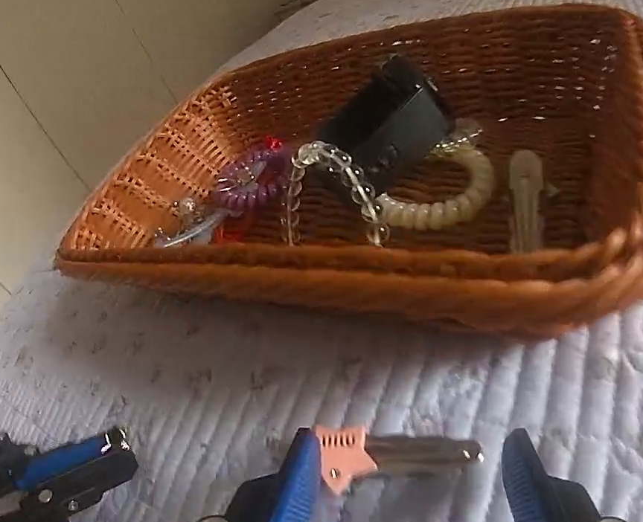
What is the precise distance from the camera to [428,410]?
0.461ft

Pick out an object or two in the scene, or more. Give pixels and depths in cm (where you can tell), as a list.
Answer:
- hair clip (394, 454): 13.0 cm
- glossy black band (388, 124)
- pale plain clip (525, 198): 15.8 cm
- purple spiral tie (250, 188)

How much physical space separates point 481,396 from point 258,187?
154 mm

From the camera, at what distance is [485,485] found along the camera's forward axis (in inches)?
4.54

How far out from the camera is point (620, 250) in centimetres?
7.7

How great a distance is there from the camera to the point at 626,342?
0.123 meters

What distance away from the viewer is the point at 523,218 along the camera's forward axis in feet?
0.510

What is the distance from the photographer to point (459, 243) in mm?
170

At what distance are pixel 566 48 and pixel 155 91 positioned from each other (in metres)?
1.374

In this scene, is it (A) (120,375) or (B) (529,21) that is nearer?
(B) (529,21)

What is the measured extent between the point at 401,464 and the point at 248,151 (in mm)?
256

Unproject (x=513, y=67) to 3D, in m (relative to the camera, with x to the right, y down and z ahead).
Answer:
(0.093, -0.104, 0.208)

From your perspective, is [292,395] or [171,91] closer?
[292,395]

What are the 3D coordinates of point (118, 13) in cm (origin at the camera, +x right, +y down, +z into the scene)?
(-64.9, -76.5, 115.4)

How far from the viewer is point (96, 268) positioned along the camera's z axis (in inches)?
7.42

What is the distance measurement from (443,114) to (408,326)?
8.4 cm

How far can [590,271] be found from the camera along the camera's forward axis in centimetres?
7.8

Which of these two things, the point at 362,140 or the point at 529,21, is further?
the point at 529,21
